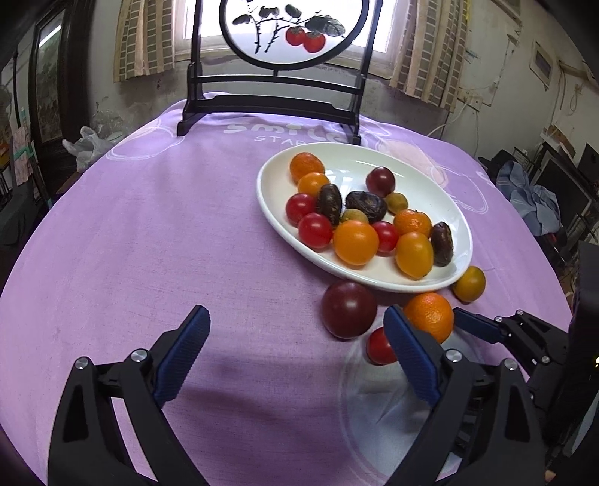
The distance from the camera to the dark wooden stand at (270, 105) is 40.5 cm.
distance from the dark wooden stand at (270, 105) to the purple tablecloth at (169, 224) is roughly 34.0 cm
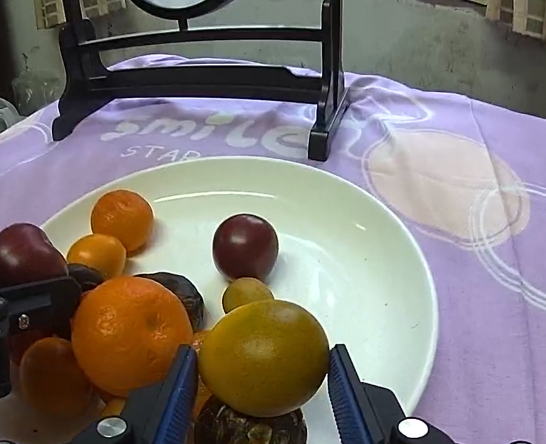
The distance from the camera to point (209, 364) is 10.9 cm.
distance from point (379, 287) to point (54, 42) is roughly 146.3 cm
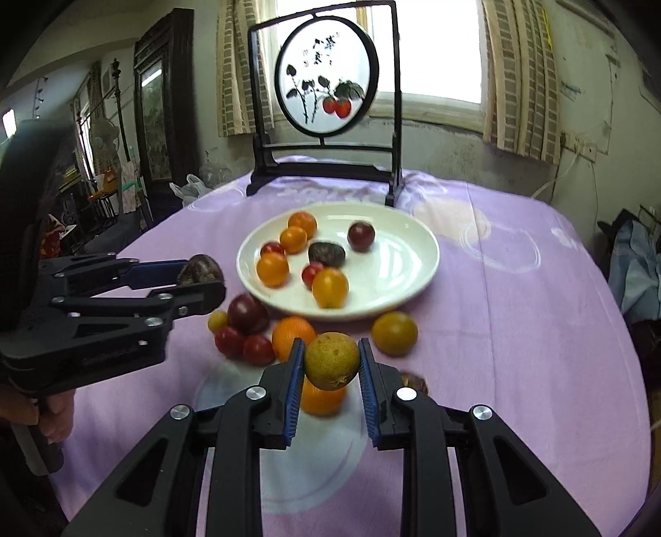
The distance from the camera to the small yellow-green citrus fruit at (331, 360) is 10.2 cm.
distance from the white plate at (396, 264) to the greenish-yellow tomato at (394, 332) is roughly 12.5 cm
